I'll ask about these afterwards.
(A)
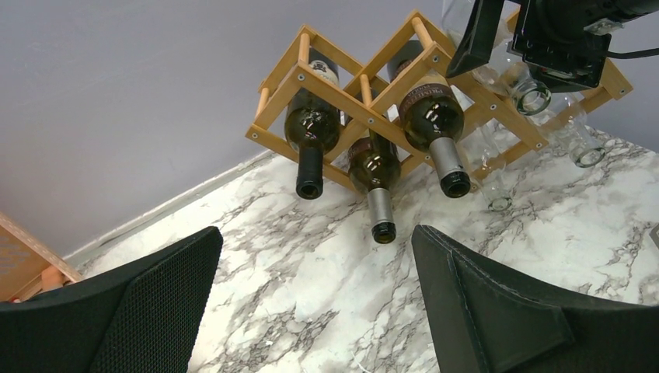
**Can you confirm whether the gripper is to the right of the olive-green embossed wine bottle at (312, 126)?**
Yes

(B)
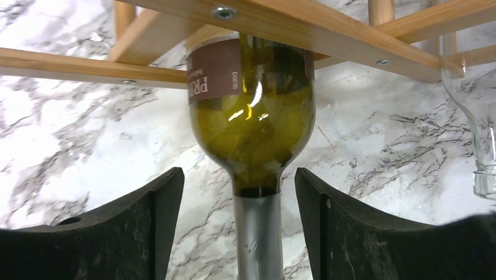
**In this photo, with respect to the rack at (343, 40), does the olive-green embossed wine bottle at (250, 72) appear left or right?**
left

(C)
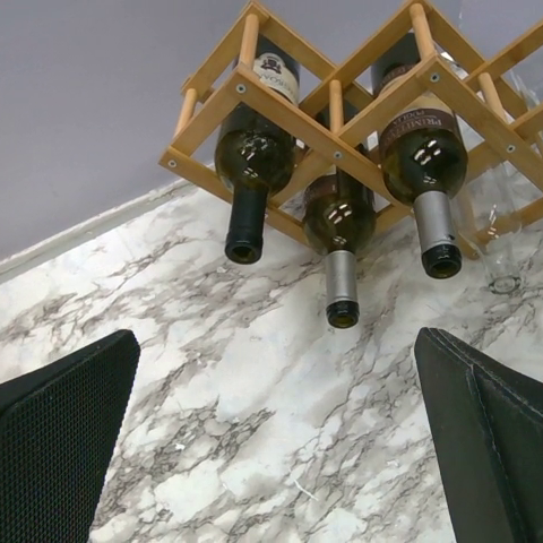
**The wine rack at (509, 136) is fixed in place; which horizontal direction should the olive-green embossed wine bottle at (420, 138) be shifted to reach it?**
right

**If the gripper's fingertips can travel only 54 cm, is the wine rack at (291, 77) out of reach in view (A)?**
No

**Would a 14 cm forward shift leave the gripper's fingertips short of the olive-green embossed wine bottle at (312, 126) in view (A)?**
Yes

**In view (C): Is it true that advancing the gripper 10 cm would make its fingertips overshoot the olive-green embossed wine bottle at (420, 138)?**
No

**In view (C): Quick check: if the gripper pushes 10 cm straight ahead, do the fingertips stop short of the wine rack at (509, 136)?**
Yes

